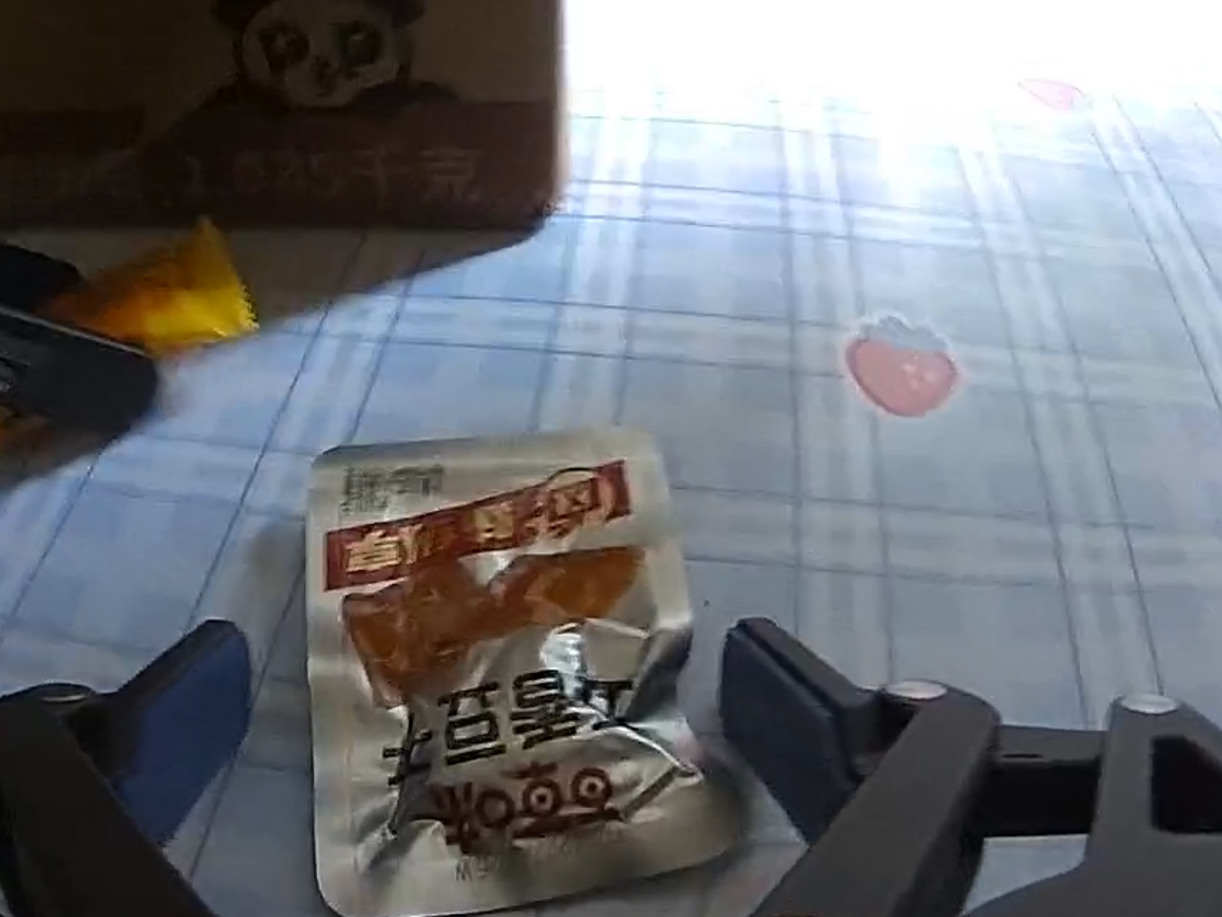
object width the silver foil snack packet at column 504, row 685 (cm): 5.2
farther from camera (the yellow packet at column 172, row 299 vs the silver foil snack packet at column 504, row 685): yellow packet
